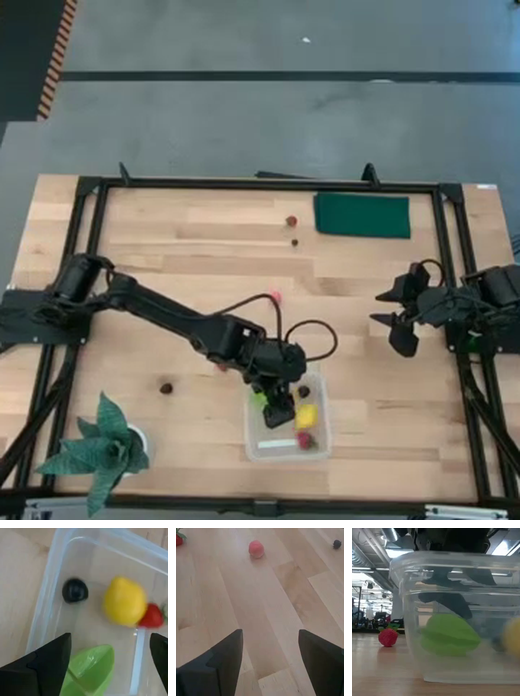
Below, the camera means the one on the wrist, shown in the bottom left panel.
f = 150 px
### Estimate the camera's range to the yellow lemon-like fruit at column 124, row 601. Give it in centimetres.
It's about 14.5 centimetres away.

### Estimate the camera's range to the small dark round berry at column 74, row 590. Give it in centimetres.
It's about 14.3 centimetres away.

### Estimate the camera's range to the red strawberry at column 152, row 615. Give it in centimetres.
It's about 17.6 centimetres away.

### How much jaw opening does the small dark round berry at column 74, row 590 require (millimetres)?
Somewhere near 25 millimetres.

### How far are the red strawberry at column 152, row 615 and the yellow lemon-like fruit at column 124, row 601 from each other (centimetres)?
Straight line: 5.2 centimetres.

